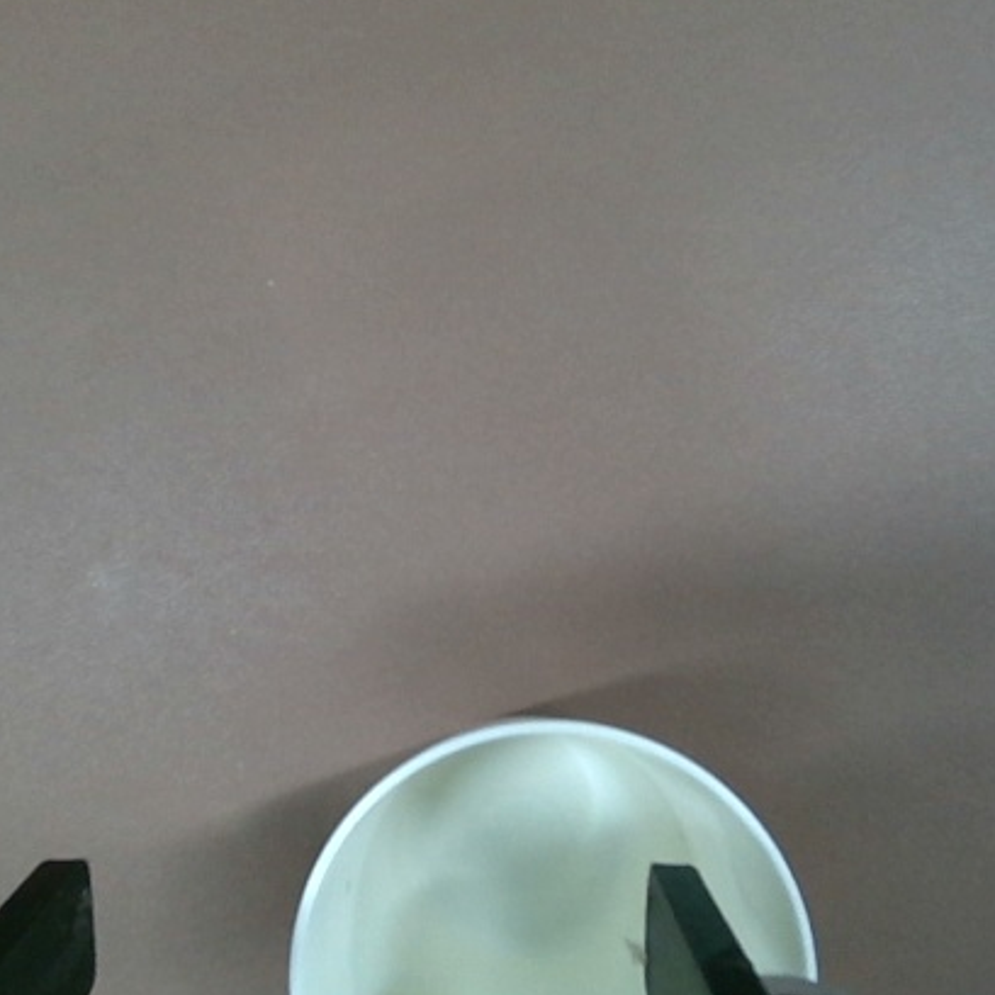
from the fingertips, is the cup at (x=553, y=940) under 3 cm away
nope
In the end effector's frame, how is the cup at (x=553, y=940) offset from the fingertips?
right 3.8 cm; down 2.7 cm; forward 4.5 cm
